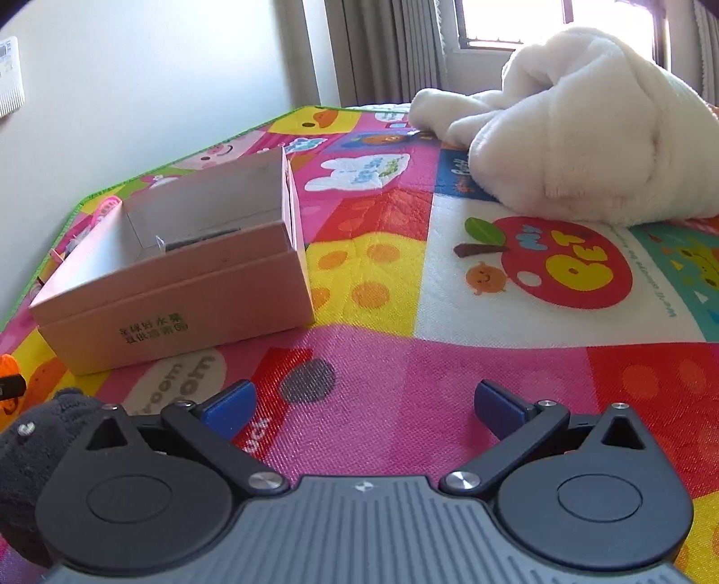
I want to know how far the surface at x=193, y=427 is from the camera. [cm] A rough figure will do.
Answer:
7
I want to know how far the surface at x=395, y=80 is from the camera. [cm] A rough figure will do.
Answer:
152
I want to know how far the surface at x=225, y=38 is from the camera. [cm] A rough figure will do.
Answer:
70
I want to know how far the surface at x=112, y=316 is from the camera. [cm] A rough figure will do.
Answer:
15
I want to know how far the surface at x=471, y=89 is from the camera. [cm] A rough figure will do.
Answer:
151
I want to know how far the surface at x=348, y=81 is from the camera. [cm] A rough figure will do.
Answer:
158
